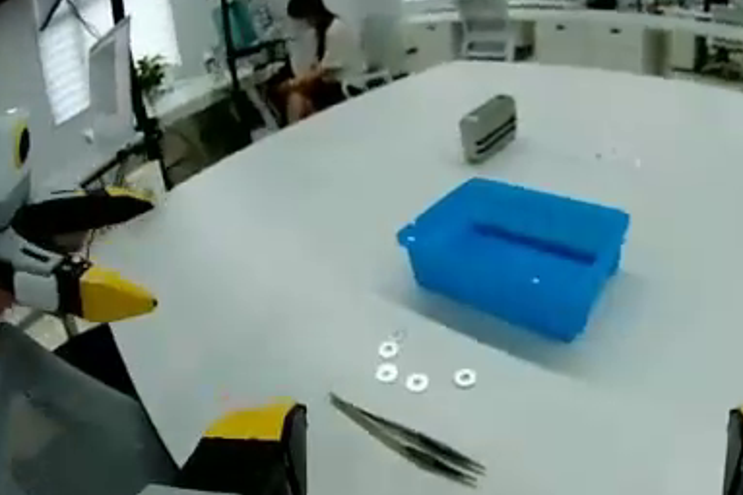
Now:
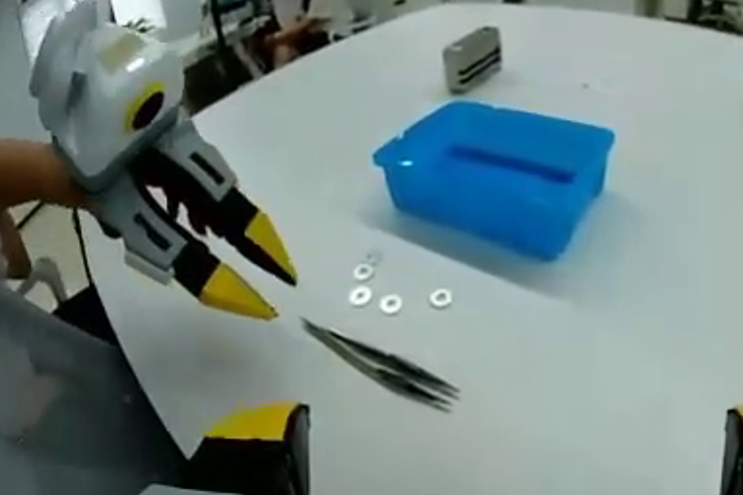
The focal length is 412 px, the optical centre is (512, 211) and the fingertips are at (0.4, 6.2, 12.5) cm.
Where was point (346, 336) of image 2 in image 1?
[373, 413]
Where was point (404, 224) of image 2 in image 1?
[427, 302]
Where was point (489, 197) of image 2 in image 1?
[509, 280]
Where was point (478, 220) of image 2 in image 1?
[499, 302]
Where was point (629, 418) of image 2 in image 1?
[643, 483]
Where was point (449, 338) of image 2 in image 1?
[473, 417]
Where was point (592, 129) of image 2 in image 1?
[608, 210]
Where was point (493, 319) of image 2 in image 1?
[515, 398]
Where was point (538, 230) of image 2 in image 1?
[557, 311]
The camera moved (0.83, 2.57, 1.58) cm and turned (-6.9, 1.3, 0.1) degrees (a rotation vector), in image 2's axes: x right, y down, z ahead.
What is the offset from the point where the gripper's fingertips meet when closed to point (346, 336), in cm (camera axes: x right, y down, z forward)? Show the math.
Match in image 1: (373, 413)
Lens distortion: large, but it mostly cancels out here
Corrected for the turn = (373, 413) rotated by (6.9, -1.3, -0.1) degrees = (370, 356)
Shift in x = 370 - 346 = 24 px
Pixels from centre = 370 - 512 = -142 px
Depth = (focal length * move right - pixels from centre * move ahead) / shift = (412 * 0.83 - (-142) * 1.58) / 24 = (341.96 - (-224.36)) / 24 = 566.32 / 24 = 23.6 cm
Right of the camera ≈ -10.5 cm
Down from the camera ≈ 7.8 cm
Offset = (right, down, depth) - fingertips = (-10.5, 7.8, 23.6) - (0.4, 6.2, 12.5) = (-10.9, 1.6, 11.1) cm
Between the fingers? no
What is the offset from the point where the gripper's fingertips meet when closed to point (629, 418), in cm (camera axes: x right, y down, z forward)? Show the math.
Match in image 1: (643, 483)
Lens distortion: too large to triangulate
Depth by eye ≈ 19.6 cm
Right of the camera ≈ 6.3 cm
Down from the camera ≈ 11.1 cm
Offset = (right, down, depth) - fingertips = (6.3, 11.1, 19.6) - (0.4, 6.2, 12.5) = (5.9, 4.9, 7.1) cm
Between the fingers? no
